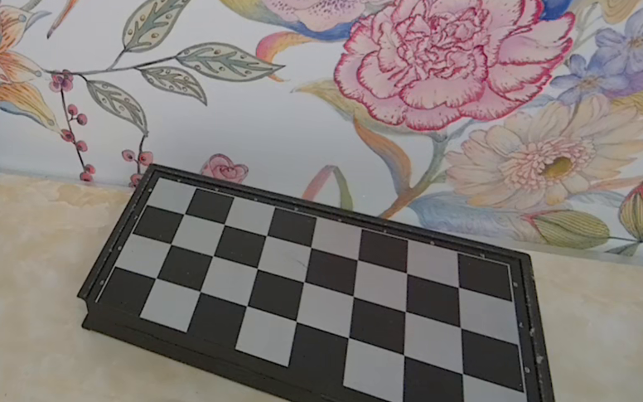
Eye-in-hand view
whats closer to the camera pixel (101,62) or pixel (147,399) That's pixel (147,399).
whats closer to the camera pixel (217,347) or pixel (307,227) That's pixel (217,347).
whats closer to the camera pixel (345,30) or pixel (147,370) That's pixel (147,370).
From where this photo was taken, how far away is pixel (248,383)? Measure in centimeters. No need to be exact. It's roughly 40 cm from the lens.
